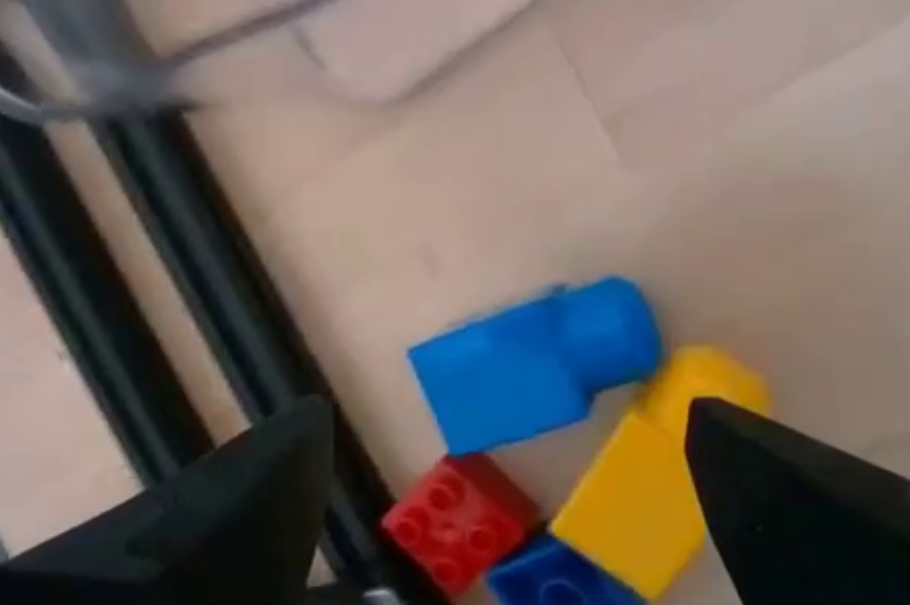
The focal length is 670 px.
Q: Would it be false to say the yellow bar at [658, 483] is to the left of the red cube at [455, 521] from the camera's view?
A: Yes
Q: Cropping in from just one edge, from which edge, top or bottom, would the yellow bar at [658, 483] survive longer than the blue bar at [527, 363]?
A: Top
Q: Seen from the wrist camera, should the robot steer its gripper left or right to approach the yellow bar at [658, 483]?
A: Right
